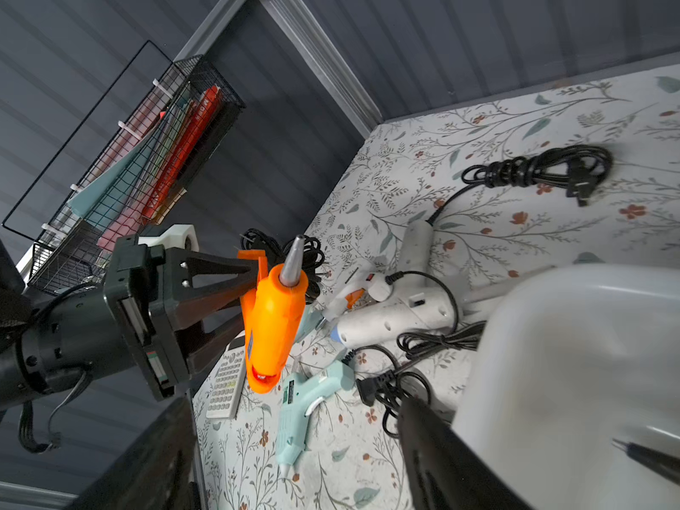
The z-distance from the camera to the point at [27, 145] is 38.9 cm.
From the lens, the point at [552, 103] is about 40.1 cm away.
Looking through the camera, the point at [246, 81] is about 55.6 cm away.
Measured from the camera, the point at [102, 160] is 42.8 cm away.
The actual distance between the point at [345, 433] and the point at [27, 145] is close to 62.1 cm.
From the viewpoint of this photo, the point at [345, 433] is 33.3 cm away.
